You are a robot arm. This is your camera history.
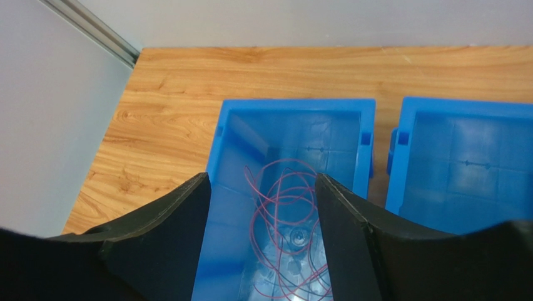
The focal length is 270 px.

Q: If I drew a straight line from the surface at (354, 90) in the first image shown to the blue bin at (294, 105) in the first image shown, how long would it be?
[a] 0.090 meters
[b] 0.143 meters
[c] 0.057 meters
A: [b] 0.143 meters
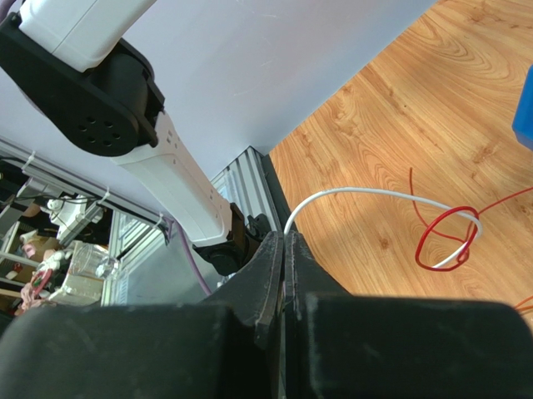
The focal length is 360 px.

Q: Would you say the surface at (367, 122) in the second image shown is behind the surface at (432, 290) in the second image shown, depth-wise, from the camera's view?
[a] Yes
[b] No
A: [a] Yes
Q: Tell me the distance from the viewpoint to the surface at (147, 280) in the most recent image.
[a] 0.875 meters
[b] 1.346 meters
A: [a] 0.875 meters
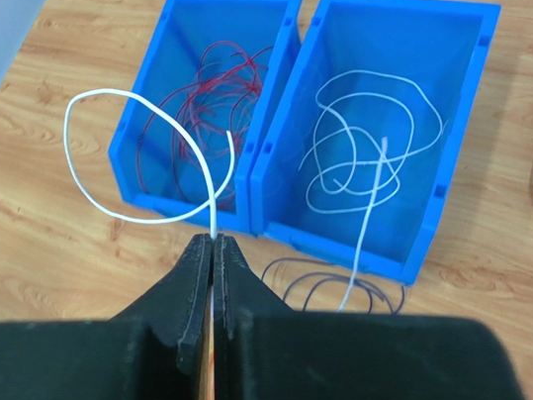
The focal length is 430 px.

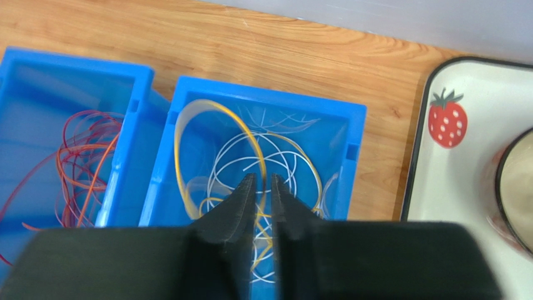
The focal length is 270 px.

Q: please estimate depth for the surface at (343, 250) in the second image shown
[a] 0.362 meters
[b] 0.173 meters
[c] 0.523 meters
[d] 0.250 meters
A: [c] 0.523 meters
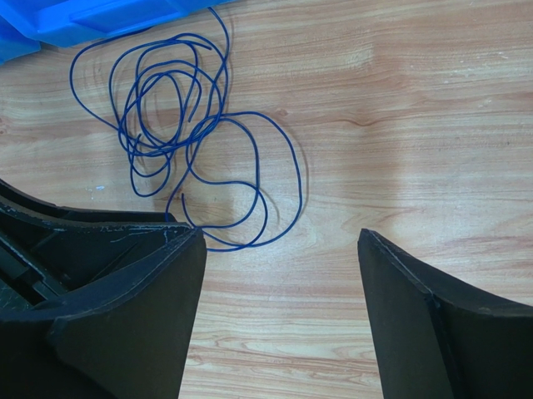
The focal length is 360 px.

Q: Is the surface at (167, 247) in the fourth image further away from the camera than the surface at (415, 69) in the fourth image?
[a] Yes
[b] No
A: [b] No
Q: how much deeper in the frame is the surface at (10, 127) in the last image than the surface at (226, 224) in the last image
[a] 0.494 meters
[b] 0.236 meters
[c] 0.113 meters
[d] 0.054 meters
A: [d] 0.054 meters
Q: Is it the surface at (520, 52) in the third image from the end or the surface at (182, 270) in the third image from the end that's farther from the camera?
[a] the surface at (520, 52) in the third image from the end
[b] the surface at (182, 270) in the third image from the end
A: [a] the surface at (520, 52) in the third image from the end
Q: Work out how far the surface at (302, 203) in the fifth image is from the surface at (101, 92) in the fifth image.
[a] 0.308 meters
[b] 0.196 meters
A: [b] 0.196 meters
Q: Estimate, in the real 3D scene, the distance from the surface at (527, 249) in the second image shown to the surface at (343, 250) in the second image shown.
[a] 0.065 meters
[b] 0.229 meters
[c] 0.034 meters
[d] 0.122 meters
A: [b] 0.229 meters
